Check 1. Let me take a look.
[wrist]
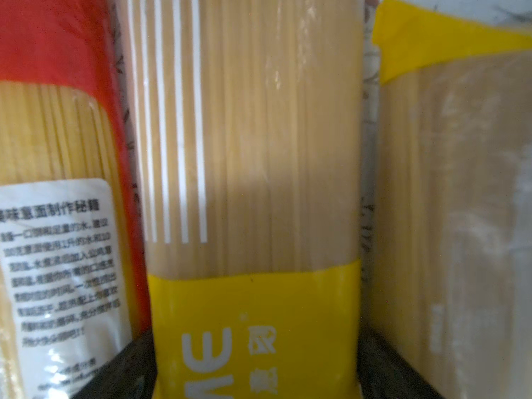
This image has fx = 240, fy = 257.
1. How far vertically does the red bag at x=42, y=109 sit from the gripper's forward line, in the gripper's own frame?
up: 79 mm
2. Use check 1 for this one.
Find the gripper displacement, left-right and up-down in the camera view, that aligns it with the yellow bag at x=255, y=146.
left: 0 mm, up: 70 mm
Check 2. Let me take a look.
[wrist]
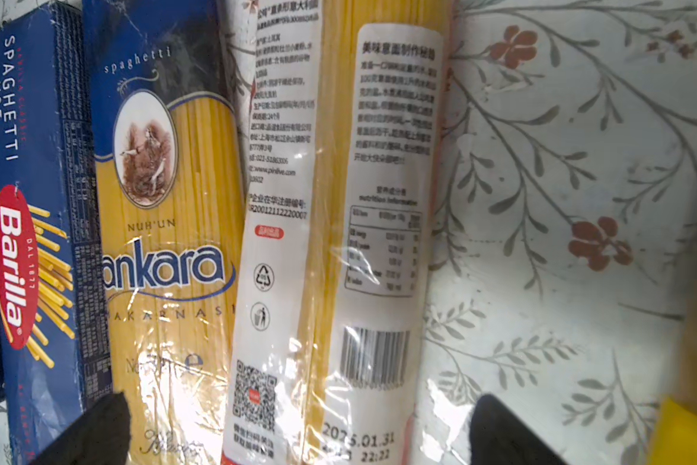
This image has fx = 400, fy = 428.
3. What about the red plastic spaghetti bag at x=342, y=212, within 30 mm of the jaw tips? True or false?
false
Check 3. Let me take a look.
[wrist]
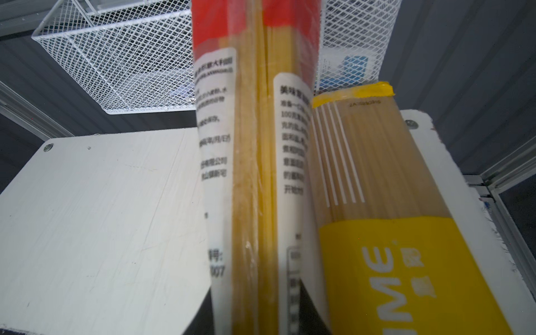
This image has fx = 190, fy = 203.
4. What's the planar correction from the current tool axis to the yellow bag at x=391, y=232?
right: 82 mm, up: 2 mm
